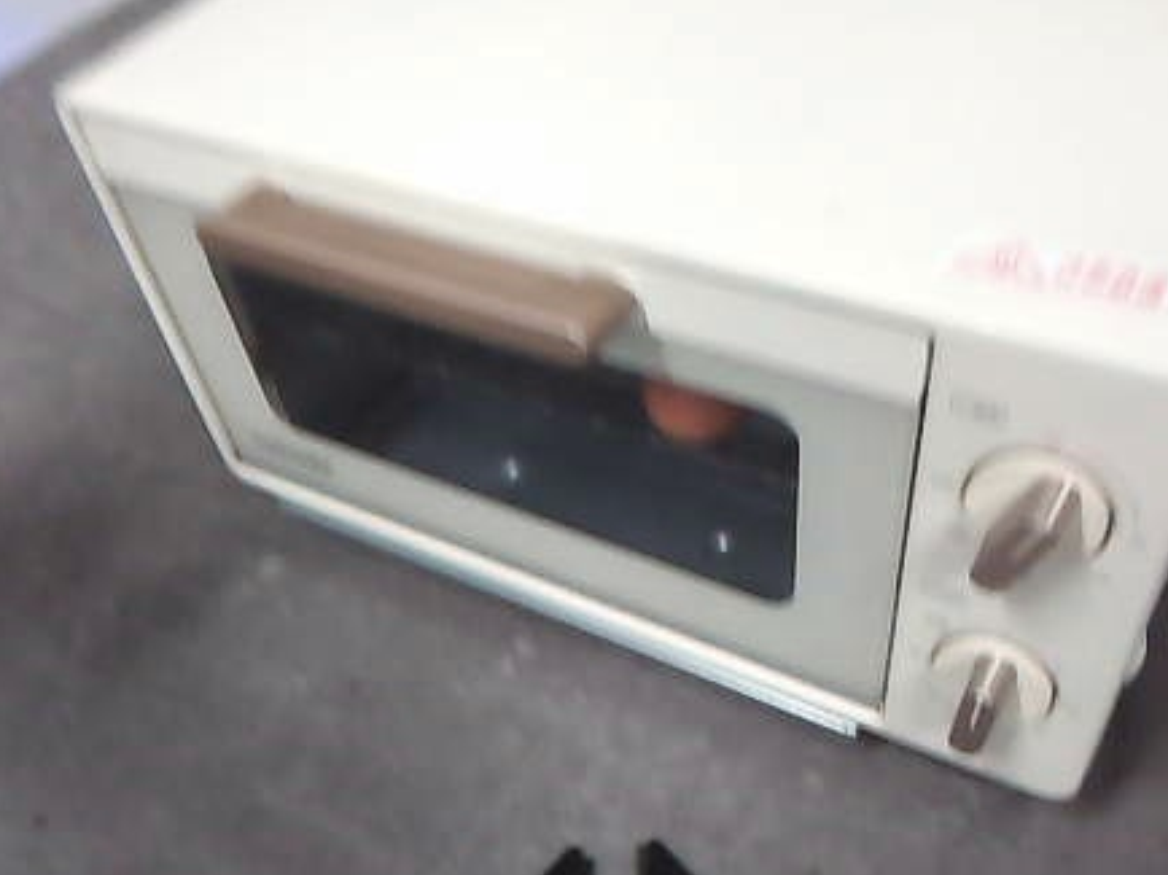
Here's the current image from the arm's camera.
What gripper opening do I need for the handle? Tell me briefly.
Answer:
The true width of the handle is 2.3 cm.
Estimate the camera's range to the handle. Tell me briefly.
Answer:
From the viewpoint of this photo, the handle is 32.4 cm away.
